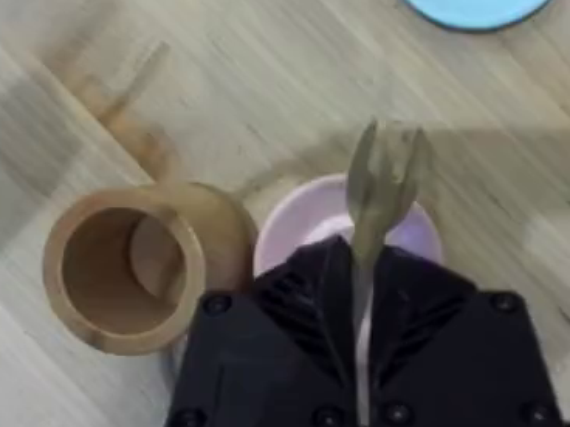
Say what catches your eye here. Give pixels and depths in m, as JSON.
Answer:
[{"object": "pink plate", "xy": [302, 218], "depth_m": 0.239}, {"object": "container", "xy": [132, 269], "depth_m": 0.253}, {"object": "fork", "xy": [377, 194], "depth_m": 0.200}]

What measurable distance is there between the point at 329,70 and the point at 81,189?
12.2cm

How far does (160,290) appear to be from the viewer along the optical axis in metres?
0.252

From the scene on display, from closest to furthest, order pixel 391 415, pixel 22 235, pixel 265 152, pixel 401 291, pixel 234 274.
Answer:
pixel 391 415, pixel 401 291, pixel 234 274, pixel 265 152, pixel 22 235

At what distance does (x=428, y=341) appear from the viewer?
5.10 inches

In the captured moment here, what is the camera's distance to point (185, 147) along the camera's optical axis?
0.254m

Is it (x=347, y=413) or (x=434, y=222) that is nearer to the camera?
(x=347, y=413)

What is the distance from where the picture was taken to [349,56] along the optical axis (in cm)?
23.9

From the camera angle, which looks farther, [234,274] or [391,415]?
[234,274]

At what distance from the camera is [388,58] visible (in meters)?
0.236

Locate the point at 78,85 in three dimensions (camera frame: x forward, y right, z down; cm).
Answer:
(26.2, -8.9, -5.6)

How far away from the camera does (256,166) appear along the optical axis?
249 millimetres

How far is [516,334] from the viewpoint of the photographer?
0.409 feet

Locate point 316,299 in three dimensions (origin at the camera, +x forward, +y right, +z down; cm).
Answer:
(15.0, 0.9, 2.3)

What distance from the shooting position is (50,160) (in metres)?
0.266

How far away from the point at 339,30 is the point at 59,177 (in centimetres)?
14.0

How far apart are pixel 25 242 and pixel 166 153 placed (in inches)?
3.01

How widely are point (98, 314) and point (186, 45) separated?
4.66 inches
